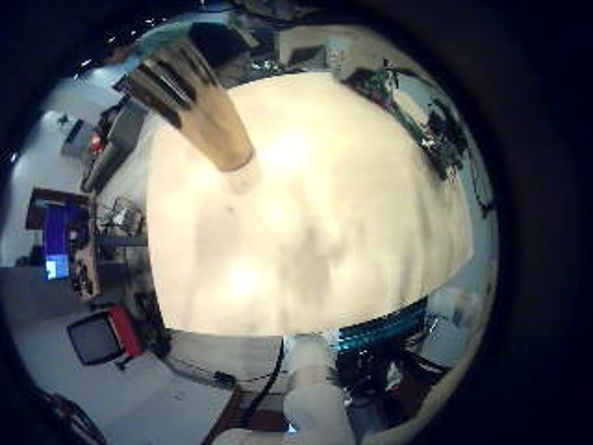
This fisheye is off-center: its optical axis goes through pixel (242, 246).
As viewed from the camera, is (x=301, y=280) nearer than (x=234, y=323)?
Yes

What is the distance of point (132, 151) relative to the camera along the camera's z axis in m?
1.602

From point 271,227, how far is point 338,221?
13.2 centimetres

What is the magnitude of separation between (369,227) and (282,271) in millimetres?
199

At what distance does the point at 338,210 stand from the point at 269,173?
16.0 cm

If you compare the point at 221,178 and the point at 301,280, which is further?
the point at 221,178

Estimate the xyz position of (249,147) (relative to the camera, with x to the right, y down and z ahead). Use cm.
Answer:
(1.0, -21.3, 25.7)

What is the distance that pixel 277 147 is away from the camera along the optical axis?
26.9 cm

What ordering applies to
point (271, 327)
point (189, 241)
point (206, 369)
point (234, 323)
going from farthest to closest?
point (206, 369), point (189, 241), point (234, 323), point (271, 327)

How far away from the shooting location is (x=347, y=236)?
0.228 m

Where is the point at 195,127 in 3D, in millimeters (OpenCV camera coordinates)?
(-72, -177, 156)

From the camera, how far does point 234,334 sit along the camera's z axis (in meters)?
0.295

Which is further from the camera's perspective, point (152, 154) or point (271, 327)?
point (152, 154)

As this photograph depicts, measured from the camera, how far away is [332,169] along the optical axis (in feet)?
0.768

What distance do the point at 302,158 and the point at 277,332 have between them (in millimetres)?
380

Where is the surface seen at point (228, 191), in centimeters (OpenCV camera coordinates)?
(-3.6, -12.5, 30.3)

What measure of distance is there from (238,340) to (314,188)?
51.00 inches

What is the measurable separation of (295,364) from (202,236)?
33.7 cm

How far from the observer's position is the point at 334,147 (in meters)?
0.230

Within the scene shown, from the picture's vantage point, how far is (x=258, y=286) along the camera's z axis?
0.280 m

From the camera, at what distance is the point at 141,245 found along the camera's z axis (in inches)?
41.29

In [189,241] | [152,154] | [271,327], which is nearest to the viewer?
[271,327]

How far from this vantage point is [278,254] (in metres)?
0.268
